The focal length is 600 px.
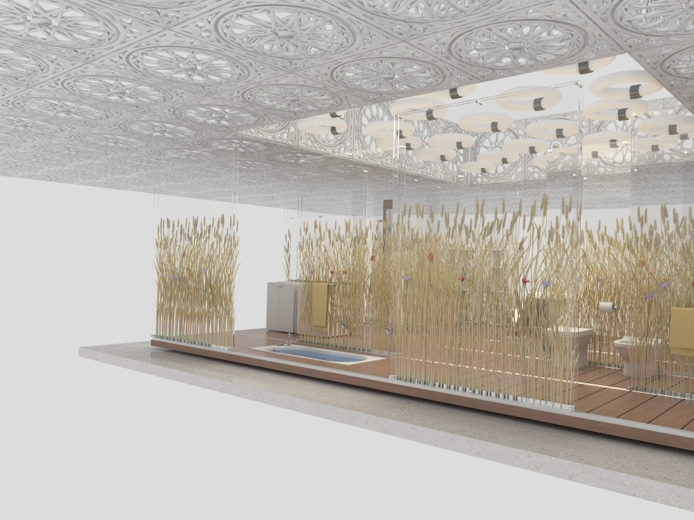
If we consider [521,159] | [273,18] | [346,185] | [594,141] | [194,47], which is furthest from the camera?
[594,141]

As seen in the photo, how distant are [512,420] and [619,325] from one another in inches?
99.9

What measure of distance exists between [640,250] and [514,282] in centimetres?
144

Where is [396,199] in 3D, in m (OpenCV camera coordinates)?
(0.48, -0.59, 5.86)

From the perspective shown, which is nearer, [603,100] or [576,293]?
[576,293]

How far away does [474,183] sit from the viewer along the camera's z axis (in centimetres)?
531

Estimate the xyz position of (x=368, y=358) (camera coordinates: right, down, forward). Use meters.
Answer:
(0.25, 1.18, 7.17)

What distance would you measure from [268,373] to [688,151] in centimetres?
485

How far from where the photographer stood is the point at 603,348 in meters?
6.96

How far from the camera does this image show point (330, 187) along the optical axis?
26.7 feet

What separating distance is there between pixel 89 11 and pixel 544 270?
3867mm

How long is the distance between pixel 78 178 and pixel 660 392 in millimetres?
11425

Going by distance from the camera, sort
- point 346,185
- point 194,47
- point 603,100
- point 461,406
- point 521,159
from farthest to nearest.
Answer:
1. point 346,185
2. point 603,100
3. point 461,406
4. point 521,159
5. point 194,47

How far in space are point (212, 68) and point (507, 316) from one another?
10.9 ft

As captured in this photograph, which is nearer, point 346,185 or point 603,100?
point 603,100

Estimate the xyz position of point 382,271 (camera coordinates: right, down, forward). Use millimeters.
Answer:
(445, 140, 7525)

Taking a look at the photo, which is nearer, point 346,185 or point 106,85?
point 106,85

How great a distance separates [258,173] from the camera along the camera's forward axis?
11287 mm

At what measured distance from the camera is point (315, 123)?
8.09 metres

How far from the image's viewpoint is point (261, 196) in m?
15.2

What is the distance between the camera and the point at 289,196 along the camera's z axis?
34.4 ft

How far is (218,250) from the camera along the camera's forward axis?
7.69 metres

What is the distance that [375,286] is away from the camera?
7598 mm
